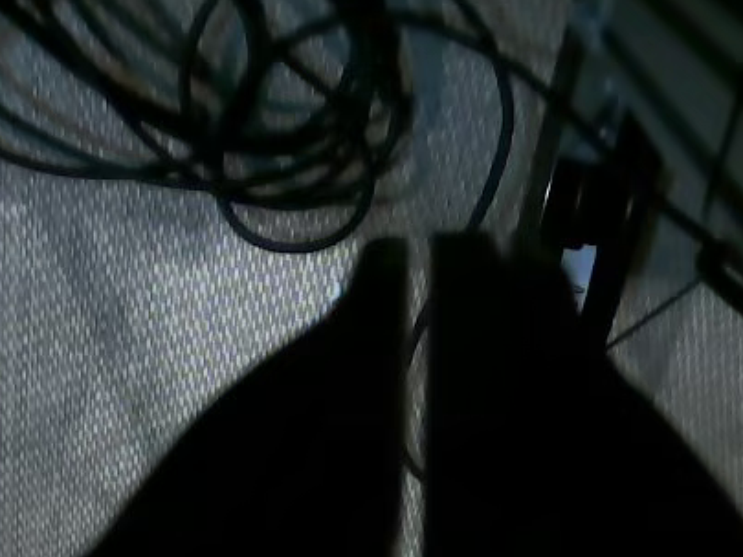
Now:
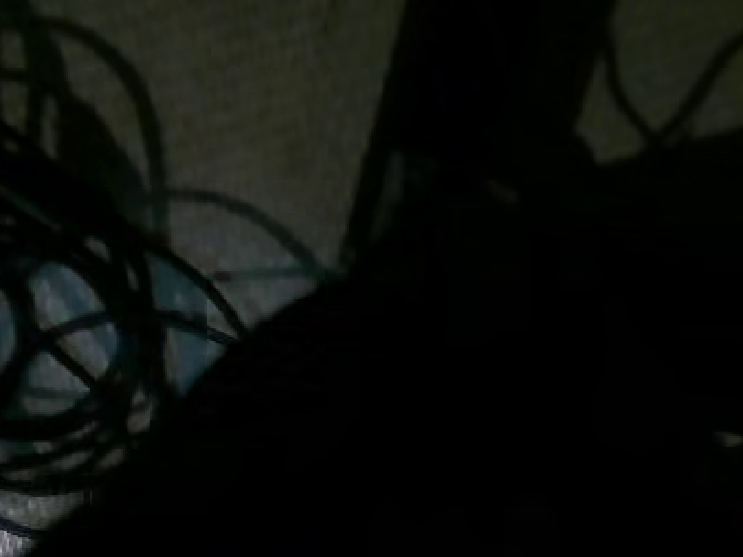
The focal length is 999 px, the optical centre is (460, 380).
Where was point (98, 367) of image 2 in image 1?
[332, 76]
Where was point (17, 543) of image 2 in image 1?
[269, 260]
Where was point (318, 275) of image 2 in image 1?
out of view
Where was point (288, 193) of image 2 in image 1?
out of view
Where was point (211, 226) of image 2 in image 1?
out of view
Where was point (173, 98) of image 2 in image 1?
out of view
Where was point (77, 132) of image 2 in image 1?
out of view
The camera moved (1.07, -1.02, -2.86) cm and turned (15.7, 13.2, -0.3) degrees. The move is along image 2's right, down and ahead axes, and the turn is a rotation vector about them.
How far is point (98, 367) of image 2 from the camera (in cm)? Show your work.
In image 1: (332, 76)
Lens distortion: small
With the camera's turn undone = (332, 76) rotated by (-15.7, -13.2, 0.3) degrees = (98, 350)
Parallax in y = 350 − 367 = -17 px
Pixels from centre = 350 − 380 = -30 px
Depth = (focal length × move down − pixels from centre × move ahead) ÷ parallax = (999 × (-1.02) − (-30) × (-2.86)) ÷ (-17) = (-1018.98 − 85.8) ÷ (-17) = -1104.78 ÷ (-17) = 65.0 cm
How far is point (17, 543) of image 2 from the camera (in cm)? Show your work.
In image 1: (269, 260)
Lens distortion: small
With the camera's turn undone = (269, 260) rotated by (-15.7, -13.2, 0.3) degrees = (12, 536)
Parallax in y = 536 − 543 = -7 px, too small to triangulate
Depth ≈ 67.3 cm
